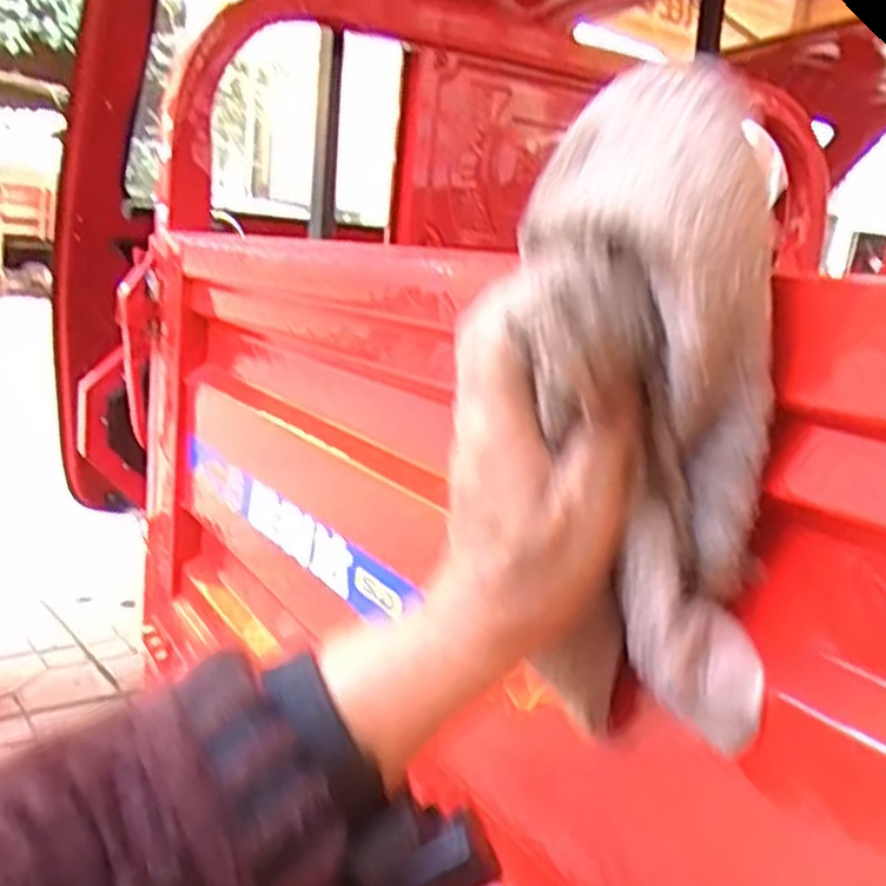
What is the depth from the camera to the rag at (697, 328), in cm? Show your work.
Edges: (710, 56), (710, 744)
True size parallel to the image plane ≈ 24.9 cm
Size in pixels = 744 - 56 = 688 px
Focal length ≈ 900 px
Distance from the camera = focal length · true size / size in pixels = 900 · 24.9 / 688 = 32.6 cm
